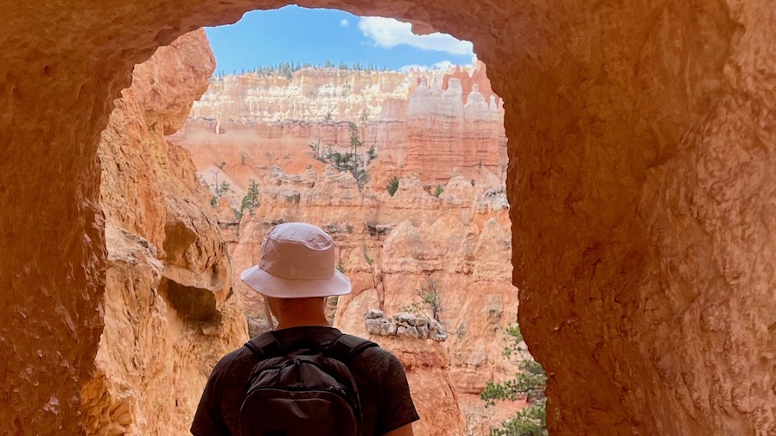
<question>Would a ruler show the white bucket hat as wider than 0.1 metres?</question>
<answer>yes</answer>
